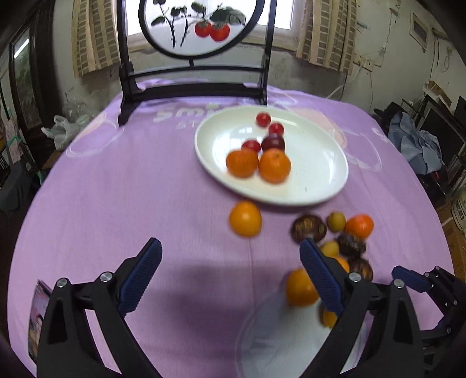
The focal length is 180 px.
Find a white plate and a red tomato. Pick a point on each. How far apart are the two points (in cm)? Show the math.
White plate: at (317, 176), depth ≈ 26.1 cm
Red tomato: at (250, 143), depth ≈ 26.4 cm
Gap across the image ≈ 12.0 cm
Depth gap = 26.4 - 26.1 = 0.3 cm
Straight-line distance = √(gap across the image² + depth gap²) = √(12.0² + 0.3²) = 12.0 cm
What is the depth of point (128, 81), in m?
0.331
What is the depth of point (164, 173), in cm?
25.4
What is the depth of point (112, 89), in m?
0.833
